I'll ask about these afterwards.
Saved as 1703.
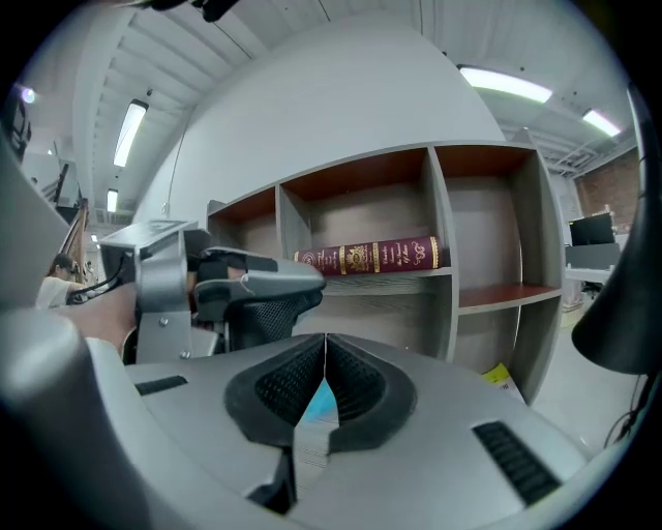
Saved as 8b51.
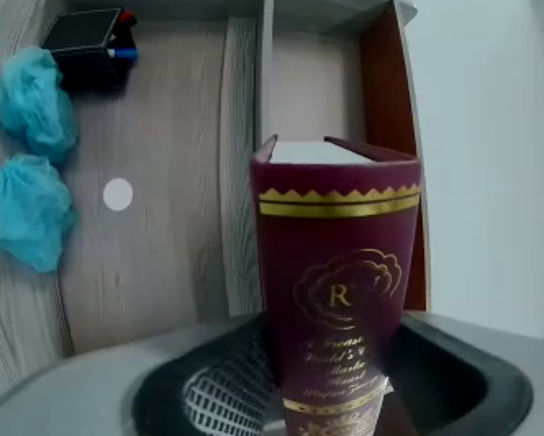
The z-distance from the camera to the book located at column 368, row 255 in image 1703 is 8.2 inches.
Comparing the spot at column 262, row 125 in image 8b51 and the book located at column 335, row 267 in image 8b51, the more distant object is the spot at column 262, row 125 in image 8b51.
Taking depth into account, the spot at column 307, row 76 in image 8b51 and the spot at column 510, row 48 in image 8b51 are 33.6 inches apart.
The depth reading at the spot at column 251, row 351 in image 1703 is 2.9 inches.
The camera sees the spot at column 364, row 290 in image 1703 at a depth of 14.1 inches.
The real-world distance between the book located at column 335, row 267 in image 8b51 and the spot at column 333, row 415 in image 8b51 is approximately 2.7 inches.
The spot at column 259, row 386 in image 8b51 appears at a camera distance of 3.1 inches.
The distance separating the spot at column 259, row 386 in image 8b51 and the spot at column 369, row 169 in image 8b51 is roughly 3.1 inches.
